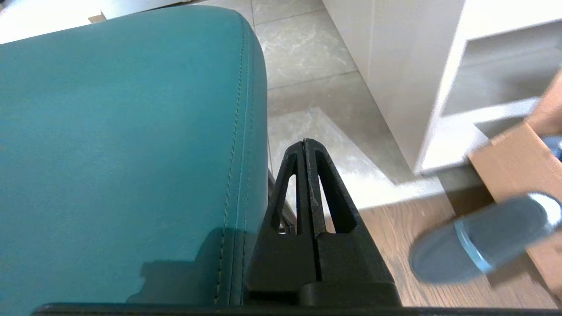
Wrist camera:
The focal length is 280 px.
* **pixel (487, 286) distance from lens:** 60.4 cm
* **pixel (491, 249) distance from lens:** 53.4 cm
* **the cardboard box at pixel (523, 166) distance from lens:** 56.8 cm
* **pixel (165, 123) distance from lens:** 18.0 cm
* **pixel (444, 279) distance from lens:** 58.9 cm
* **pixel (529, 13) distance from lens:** 40.8 cm
